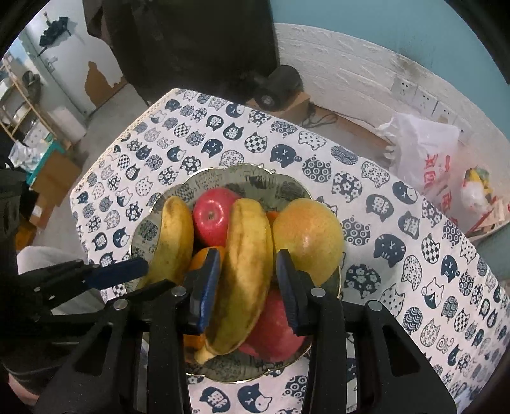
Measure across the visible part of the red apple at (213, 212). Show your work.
Actual size ≈ 6.5 cm
Opposite edges: (204, 244), (222, 187)
Apparent size = √((222 - 204)² + (244 - 187)²) = 60 px
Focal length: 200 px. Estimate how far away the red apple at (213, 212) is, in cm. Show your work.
Depth = focal length · actual size / apparent size = 200 · 6.5 / 60 = 21.7 cm
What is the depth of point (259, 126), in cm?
29.9
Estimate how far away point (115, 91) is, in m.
1.661
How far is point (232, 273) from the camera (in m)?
0.115
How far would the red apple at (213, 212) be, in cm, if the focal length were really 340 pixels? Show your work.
Depth = focal length · actual size / apparent size = 340 · 6.5 / 60 = 36.8 cm
